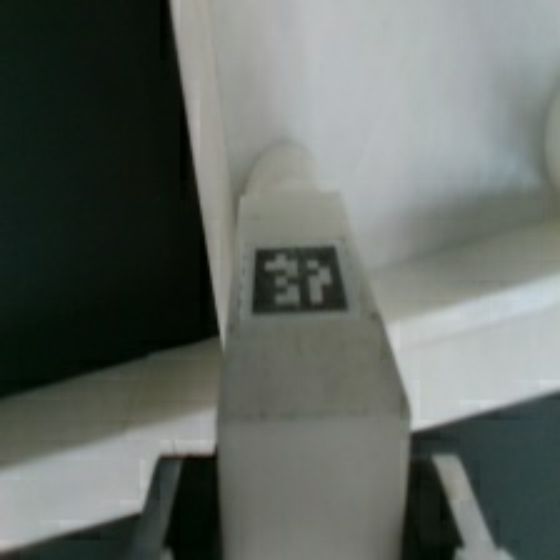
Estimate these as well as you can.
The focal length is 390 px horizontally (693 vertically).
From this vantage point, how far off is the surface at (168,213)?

It's about 15.3 cm away.

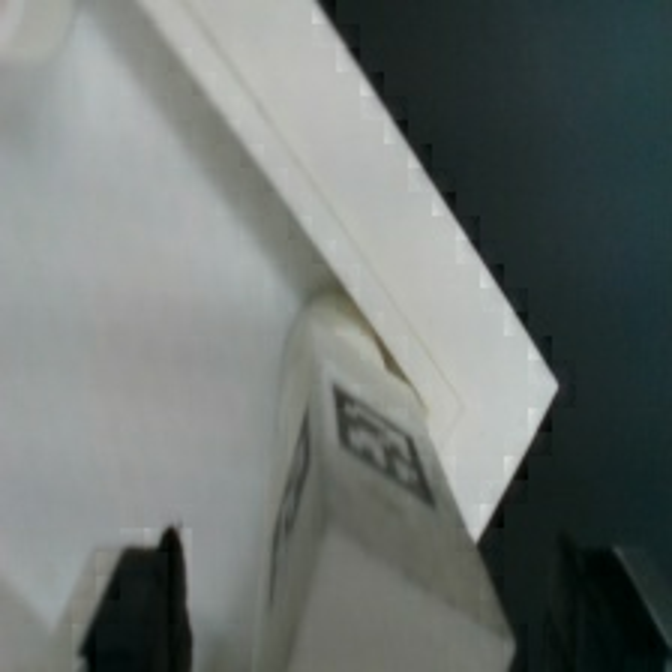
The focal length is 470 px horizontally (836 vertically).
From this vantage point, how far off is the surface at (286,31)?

It's about 12.0 cm away.

